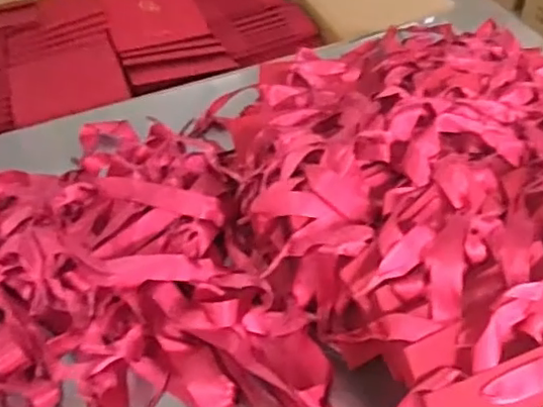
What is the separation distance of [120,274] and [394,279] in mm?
215

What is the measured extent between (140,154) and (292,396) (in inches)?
11.36

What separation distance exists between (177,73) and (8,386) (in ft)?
1.64

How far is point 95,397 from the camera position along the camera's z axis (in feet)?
1.56

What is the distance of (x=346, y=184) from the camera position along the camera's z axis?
0.48 m

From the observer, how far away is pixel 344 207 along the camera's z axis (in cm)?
47.2

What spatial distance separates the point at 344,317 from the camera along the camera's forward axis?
47.6cm

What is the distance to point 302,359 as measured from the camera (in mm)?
495

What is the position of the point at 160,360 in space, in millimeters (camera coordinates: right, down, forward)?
(-83, 120, 491)

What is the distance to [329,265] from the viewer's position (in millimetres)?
443

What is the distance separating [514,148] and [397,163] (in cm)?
12.4

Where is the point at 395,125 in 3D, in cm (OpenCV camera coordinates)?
(11.0, -6.8, 52.7)

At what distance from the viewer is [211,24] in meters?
0.94

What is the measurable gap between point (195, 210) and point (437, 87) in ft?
0.88

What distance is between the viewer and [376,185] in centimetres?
49.7

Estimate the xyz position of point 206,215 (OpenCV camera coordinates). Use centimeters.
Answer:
(-5.4, 1.0, 55.2)

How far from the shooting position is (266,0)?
3.235 feet

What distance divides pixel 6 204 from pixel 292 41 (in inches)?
18.91
